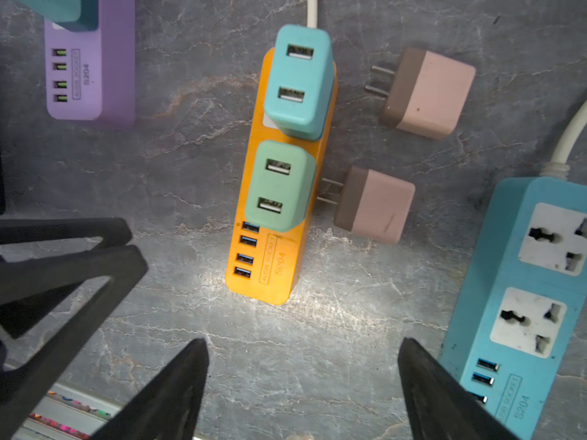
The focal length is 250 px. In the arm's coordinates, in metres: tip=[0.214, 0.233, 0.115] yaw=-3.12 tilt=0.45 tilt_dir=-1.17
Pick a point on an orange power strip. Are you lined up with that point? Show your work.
Orange power strip: pixel (277, 266)
Where the gripper would land: (322, 272)
Offset right in the image ≈ -0.029 m
Offset up in the image ≈ 0.011 m
Image right, in the arm's axes = (cos(yaw), sin(yaw)) = (cos(-3.12), sin(-3.12)) = (-1.000, -0.022)
Image up, in the arm's axes = (-sin(yaw), cos(yaw)) = (0.022, -1.000)
Move = offset right × image right + offset up × image up = -0.029 × (-1.000, -0.022) + 0.011 × (0.022, -1.000) = (0.029, -0.010) m
New position = tip + move = (0.214, 0.233) + (0.029, -0.010) = (0.243, 0.223) m
Distance to move = √(0.029² + (-0.010)²) = 0.031 m
Lined up (within 0.02 m)? 0.031 ≥ 0.02, so no
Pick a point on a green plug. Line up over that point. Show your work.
Green plug: pixel (281, 186)
Where the gripper would land: (322, 272)
Offset right in the image ≈ -0.014 m
Offset up in the image ≈ 0.060 m
Image right, in the arm's axes = (cos(yaw), sin(yaw)) = (cos(-3.12), sin(-3.12)) = (-1.000, -0.022)
Image up, in the arm's axes = (-sin(yaw), cos(yaw)) = (0.022, -1.000)
Move = offset right × image right + offset up × image up = -0.014 × (-1.000, -0.022) + 0.060 × (0.022, -1.000) = (0.015, -0.060) m
New position = tip + move = (0.214, 0.233) + (0.015, -0.060) = (0.229, 0.173) m
Distance to move = √(0.015² + (-0.060)²) = 0.062 m
Lined up already (within 0.02 m)? 0.062 ≥ 0.02, so no
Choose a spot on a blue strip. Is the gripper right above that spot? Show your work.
Blue strip: pixel (530, 290)
Where the gripper would land: (322, 272)
Offset right in the image ≈ 0.126 m
Offset up in the image ≈ 0.003 m
Image right, in the arm's axes = (cos(yaw), sin(yaw)) = (cos(-3.12), sin(-3.12)) = (-1.000, -0.022)
Image up, in the arm's axes = (-sin(yaw), cos(yaw)) = (0.022, -1.000)
Move = offset right × image right + offset up × image up = 0.126 × (-1.000, -0.022) + 0.003 × (0.022, -1.000) = (-0.126, -0.006) m
New position = tip + move = (0.214, 0.233) + (-0.126, -0.006) = (0.088, 0.227) m
Distance to move = √((-0.126)² + (-0.006)²) = 0.126 m
Lined up (within 0.02 m)? 0.126 ≥ 0.02, so no
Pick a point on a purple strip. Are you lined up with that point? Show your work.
Purple strip: pixel (92, 76)
Where the gripper would land: (322, 272)
Offset right in the image ≈ -0.168 m
Offset up in the image ≈ 0.140 m
Image right, in the arm's axes = (cos(yaw), sin(yaw)) = (cos(-3.12), sin(-3.12)) = (-1.000, -0.022)
Image up, in the arm's axes = (-sin(yaw), cos(yaw)) = (0.022, -1.000)
Move = offset right × image right + offset up × image up = -0.168 × (-1.000, -0.022) + 0.140 × (0.022, -1.000) = (0.171, -0.136) m
New position = tip + move = (0.214, 0.233) + (0.171, -0.136) = (0.385, 0.097) m
Distance to move = √(0.171² + (-0.136)²) = 0.218 m
Lined up (within 0.02 m)? 0.218 ≥ 0.02, so no
